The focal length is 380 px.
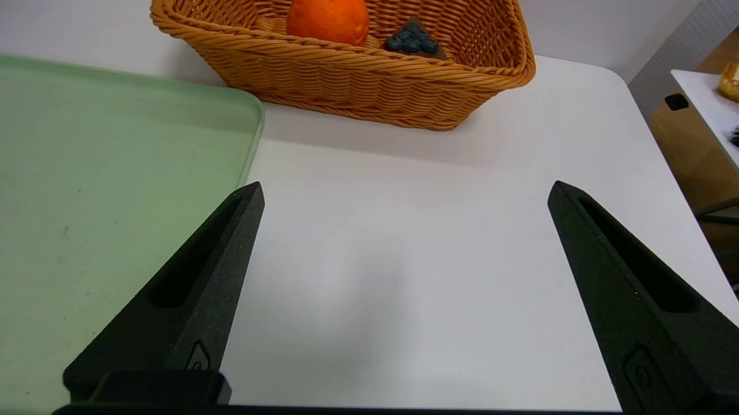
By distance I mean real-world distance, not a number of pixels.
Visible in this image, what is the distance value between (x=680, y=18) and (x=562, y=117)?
19.6 cm

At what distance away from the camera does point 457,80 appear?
0.278 m

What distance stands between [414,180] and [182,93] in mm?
226

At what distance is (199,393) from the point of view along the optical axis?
5.8 centimetres

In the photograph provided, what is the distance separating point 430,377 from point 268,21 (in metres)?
0.396

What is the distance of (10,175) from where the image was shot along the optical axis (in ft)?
0.893

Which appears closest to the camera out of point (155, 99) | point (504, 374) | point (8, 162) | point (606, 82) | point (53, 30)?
point (504, 374)

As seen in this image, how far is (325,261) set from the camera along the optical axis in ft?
0.883

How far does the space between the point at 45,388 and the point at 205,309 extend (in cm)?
19.8

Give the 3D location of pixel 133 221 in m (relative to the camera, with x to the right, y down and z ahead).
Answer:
(-0.169, 0.006, 0.265)

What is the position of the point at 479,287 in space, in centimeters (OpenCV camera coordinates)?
(7.8, 5.5, 27.4)

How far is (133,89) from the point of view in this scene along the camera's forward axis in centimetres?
33.8

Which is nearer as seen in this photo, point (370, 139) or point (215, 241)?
point (215, 241)

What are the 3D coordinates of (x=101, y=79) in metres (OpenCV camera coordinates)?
(-0.245, -0.121, 0.337)

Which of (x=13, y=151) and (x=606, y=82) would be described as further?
(x=606, y=82)

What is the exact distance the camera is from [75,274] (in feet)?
0.778

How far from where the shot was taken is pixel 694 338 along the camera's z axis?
0.071 meters

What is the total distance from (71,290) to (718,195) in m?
2.050

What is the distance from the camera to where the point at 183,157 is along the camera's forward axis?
0.997ft

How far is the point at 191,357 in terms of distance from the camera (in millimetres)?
73

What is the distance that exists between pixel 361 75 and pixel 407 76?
37mm

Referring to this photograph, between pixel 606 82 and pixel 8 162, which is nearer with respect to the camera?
pixel 8 162

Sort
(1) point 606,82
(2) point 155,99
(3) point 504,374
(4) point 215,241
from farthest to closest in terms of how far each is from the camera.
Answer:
1. (1) point 606,82
2. (2) point 155,99
3. (3) point 504,374
4. (4) point 215,241
